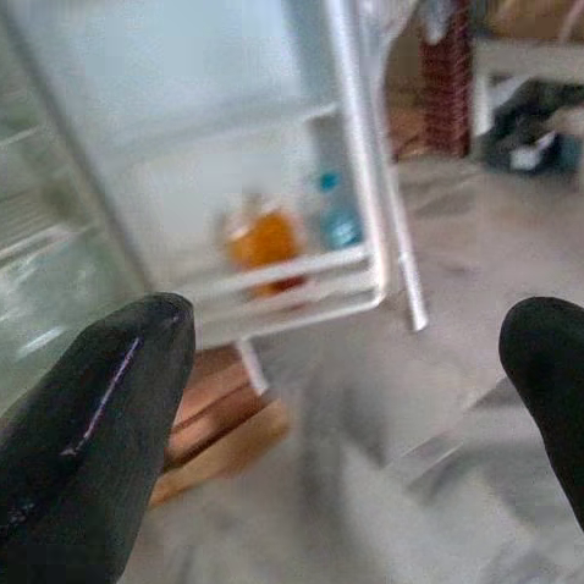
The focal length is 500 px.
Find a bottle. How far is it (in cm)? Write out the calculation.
Position in the image: (340, 226)
Edge pixels: (325, 174), (345, 247)
Span in the image = √((345 - 325)² + (247 - 174)²) = 76 px
Actual span ≈ 11.7 cm
Depth = focal length · actual span / span in the image = 500 · 11.7 / 76 = 77.0 cm
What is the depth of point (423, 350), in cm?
113.8
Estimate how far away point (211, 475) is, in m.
0.977
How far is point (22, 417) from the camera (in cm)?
6.2
